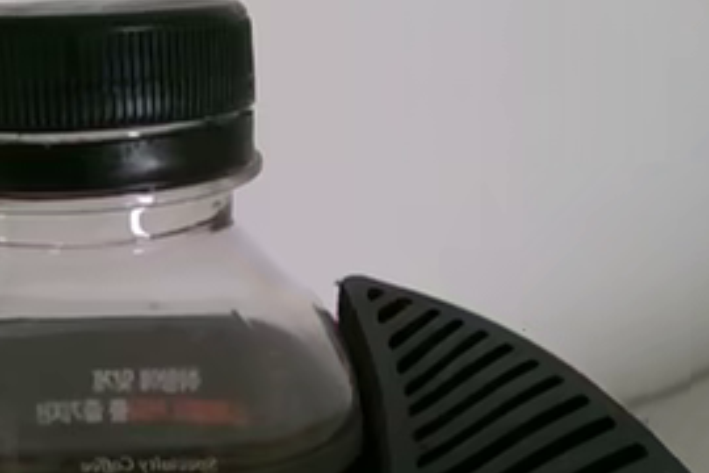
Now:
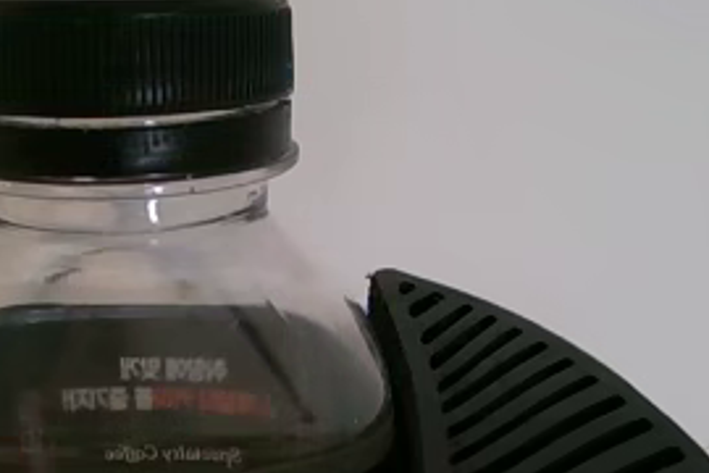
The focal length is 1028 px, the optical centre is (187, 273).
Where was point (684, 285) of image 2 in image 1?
out of view
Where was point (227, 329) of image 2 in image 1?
moved
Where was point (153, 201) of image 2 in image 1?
moved
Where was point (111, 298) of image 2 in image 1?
moved
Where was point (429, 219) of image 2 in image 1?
out of view
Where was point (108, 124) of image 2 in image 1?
moved
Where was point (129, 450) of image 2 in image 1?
moved
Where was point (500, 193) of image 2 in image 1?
out of view
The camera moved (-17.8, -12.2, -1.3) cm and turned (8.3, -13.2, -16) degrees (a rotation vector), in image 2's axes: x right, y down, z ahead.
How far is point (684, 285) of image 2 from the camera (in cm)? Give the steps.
In image 1: out of view, so can't triangulate
Estimated depth ≈ 69.2 cm
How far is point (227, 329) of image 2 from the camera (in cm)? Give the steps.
In image 1: it moved, so can't triangulate
Estimated depth ≈ 9.9 cm
